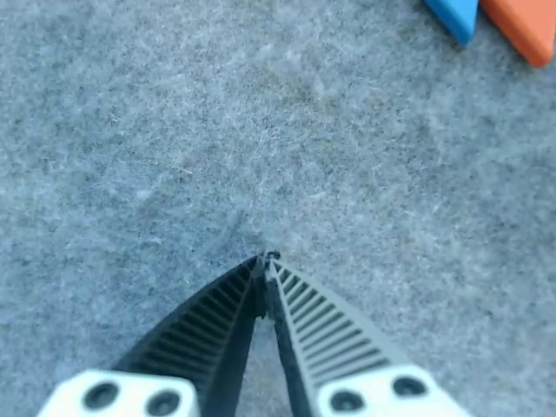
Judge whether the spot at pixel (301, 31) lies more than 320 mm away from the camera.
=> no
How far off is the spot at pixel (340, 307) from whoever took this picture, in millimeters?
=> 96 mm
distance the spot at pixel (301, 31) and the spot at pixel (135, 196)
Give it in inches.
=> 3.2 in
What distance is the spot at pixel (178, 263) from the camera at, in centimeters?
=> 13.3 cm
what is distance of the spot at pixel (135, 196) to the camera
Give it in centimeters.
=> 13.6 cm
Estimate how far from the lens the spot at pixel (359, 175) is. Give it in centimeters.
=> 13.0 cm
